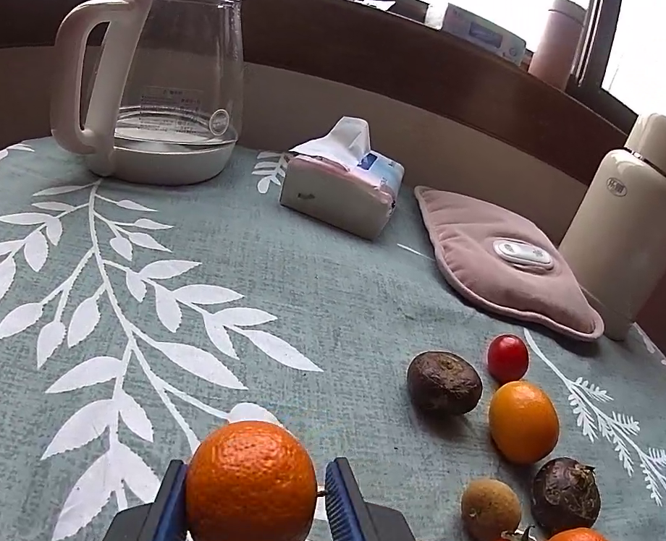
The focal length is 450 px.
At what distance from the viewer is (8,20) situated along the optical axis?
0.42m

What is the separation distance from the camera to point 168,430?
15.6 cm

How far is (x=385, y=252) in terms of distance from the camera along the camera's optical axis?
364mm

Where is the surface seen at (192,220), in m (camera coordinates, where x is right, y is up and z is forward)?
(-0.098, 0.037, 0.306)

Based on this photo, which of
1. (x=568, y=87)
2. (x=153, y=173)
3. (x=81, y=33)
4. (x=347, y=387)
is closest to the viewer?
(x=347, y=387)

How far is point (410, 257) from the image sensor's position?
37.5 centimetres

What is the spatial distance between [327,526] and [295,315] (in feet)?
0.42

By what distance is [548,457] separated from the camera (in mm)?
216

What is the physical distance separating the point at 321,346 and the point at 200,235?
4.60 inches

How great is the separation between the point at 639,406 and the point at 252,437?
1.194ft

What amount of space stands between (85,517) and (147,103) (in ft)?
1.13

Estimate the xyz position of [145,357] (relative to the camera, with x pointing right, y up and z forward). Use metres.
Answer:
(-0.084, -0.038, 0.185)

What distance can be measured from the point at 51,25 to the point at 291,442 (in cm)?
61.9

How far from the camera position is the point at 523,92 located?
562 mm

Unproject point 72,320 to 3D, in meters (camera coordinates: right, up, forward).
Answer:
(-0.123, -0.020, 0.186)

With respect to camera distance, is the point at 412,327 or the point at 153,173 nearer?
the point at 412,327

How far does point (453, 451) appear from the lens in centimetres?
19.9

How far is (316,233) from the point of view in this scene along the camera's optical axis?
346mm

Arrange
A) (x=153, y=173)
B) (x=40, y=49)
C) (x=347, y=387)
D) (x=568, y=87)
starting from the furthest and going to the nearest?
(x=568, y=87)
(x=40, y=49)
(x=153, y=173)
(x=347, y=387)

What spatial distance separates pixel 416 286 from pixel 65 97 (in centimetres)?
29.6

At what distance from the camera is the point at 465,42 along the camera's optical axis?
1.730ft
